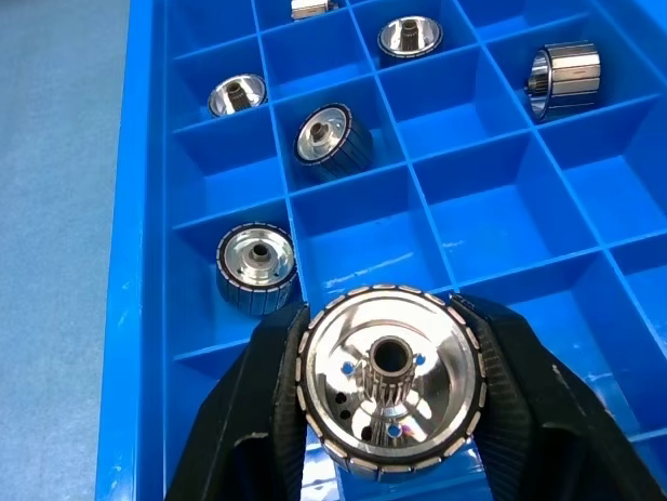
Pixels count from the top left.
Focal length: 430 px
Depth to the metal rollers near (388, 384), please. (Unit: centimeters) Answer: Its depth is about 7.9cm.
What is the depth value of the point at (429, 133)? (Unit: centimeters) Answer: I'd estimate 21.4cm.
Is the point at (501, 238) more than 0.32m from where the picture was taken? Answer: No.
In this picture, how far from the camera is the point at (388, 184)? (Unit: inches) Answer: About 7.0in.
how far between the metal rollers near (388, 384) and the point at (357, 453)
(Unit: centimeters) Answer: Looks like 1.4cm.
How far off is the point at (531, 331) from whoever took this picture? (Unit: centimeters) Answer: Somewhere near 7.9cm.
